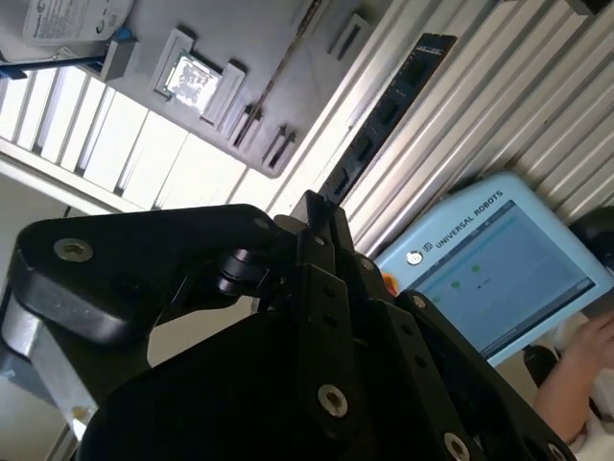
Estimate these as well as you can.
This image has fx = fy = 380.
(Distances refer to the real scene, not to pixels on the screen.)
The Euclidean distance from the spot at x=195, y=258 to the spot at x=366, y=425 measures 5.2cm.
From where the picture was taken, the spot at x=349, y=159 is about 14.6cm away.
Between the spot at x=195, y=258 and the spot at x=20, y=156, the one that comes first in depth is the spot at x=195, y=258.
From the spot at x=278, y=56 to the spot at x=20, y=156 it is 26.4cm.
